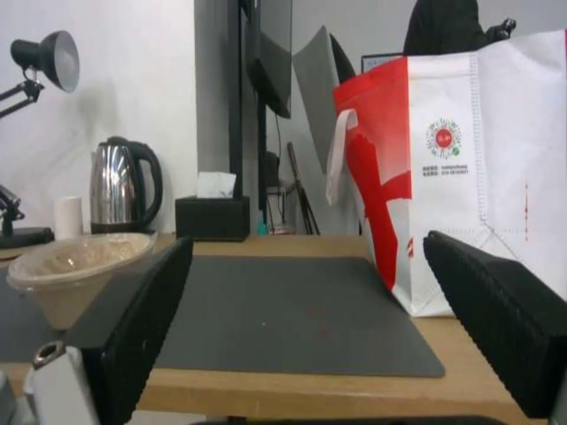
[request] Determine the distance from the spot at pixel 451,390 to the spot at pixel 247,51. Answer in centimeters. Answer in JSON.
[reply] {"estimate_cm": 79}
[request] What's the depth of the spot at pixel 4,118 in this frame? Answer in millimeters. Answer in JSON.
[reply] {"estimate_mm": 976}
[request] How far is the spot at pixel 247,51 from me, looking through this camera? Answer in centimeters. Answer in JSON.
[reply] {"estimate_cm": 83}
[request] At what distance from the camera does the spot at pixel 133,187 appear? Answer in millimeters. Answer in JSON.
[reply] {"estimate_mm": 858}
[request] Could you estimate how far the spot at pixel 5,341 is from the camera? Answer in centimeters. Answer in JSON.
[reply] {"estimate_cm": 36}
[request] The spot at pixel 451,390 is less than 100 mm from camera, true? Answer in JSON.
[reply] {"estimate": false}
